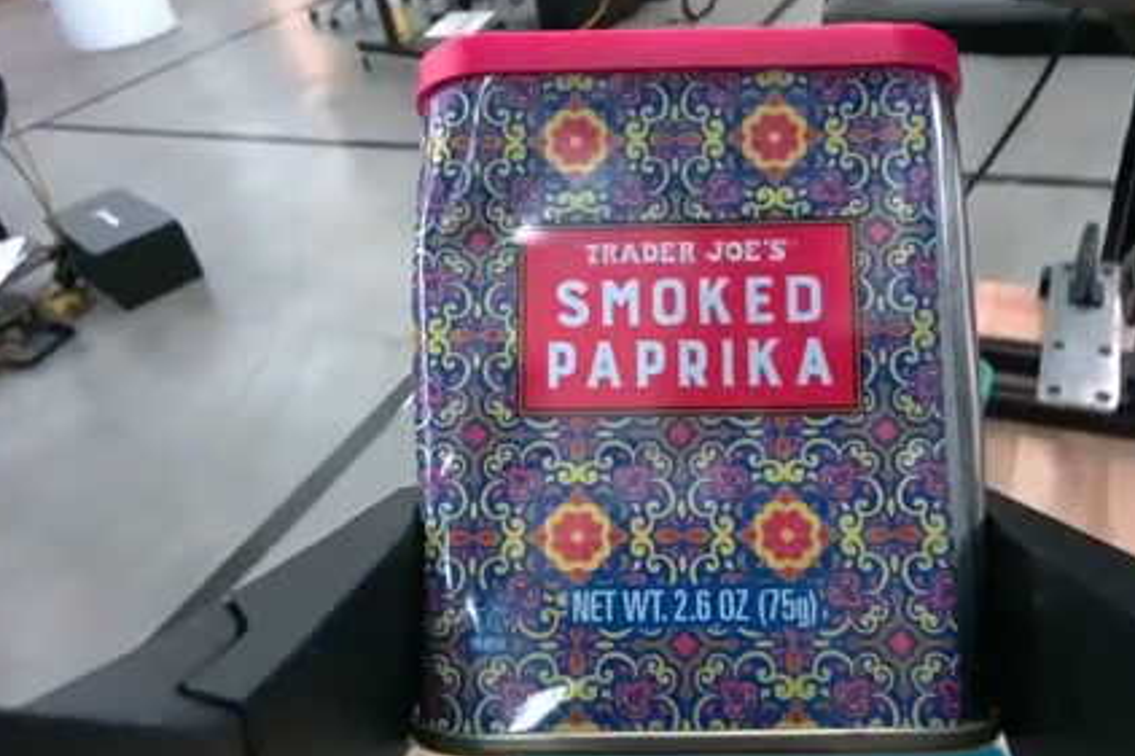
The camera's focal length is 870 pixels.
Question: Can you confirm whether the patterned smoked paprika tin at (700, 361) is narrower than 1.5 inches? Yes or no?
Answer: no

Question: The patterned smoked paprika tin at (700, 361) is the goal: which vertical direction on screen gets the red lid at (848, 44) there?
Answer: down

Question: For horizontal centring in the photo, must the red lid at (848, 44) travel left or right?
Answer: left

